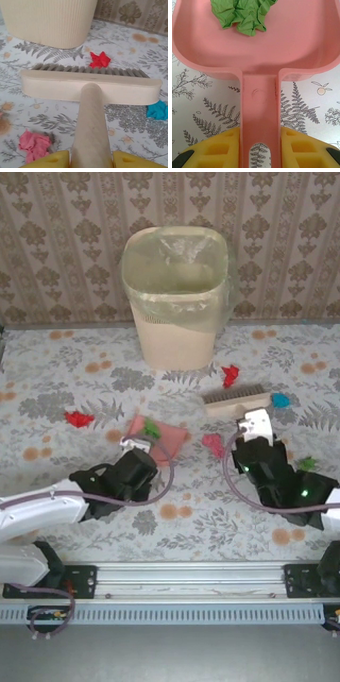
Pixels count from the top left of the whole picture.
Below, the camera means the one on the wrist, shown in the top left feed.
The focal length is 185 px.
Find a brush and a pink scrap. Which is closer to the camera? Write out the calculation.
Brush: at (89, 86), depth ~ 17.9 cm
Pink scrap: at (34, 144), depth ~ 25.0 cm
Depths: 17.9 < 25.0
Closer to the camera: brush
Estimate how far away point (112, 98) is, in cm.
19.4
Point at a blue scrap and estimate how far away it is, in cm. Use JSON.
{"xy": [159, 111], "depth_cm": 32.8}
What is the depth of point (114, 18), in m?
0.568
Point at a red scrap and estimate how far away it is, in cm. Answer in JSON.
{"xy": [100, 60], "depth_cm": 39.4}
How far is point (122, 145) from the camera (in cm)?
29.6
